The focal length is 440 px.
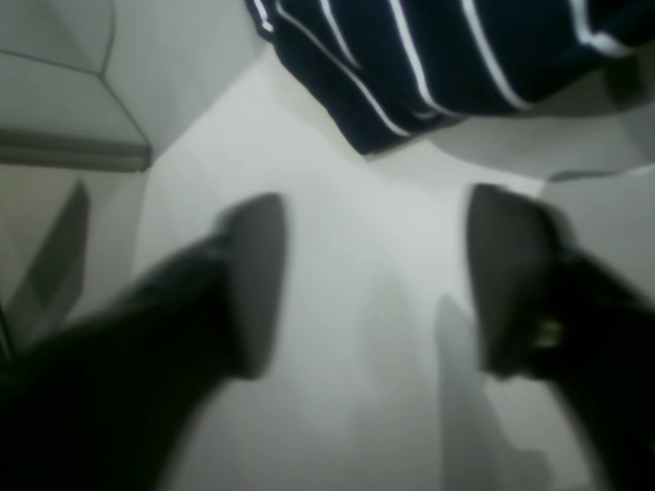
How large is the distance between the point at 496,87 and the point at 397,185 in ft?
0.250

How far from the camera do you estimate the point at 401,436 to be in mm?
213

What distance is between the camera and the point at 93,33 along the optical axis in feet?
1.242

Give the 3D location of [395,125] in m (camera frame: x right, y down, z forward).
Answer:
(0.028, -0.048, 0.173)

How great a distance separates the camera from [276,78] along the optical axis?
24.5 centimetres

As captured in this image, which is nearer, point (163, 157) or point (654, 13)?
point (654, 13)

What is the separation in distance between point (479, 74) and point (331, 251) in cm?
12.7

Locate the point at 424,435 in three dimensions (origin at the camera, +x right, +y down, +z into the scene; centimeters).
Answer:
(4.6, 9.0, 20.2)

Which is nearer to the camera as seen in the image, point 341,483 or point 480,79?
point 480,79

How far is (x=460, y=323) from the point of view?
18.1 cm

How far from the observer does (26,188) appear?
0.522 meters

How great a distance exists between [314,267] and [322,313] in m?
0.026

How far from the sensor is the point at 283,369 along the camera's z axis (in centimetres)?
27.3

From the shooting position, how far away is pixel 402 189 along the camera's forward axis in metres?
0.195

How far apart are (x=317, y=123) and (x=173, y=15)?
0.159 m

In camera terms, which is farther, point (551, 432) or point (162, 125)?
point (162, 125)

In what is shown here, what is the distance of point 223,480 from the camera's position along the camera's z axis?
12.78 inches

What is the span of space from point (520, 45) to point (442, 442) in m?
0.166

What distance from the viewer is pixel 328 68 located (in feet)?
0.600

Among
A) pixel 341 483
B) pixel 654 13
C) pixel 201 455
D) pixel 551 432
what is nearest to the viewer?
pixel 654 13

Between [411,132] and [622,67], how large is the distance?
77 millimetres

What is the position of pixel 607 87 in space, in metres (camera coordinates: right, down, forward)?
(0.089, -0.051, 0.129)

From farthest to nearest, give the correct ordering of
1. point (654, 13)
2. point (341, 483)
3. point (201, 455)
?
point (201, 455) > point (341, 483) > point (654, 13)
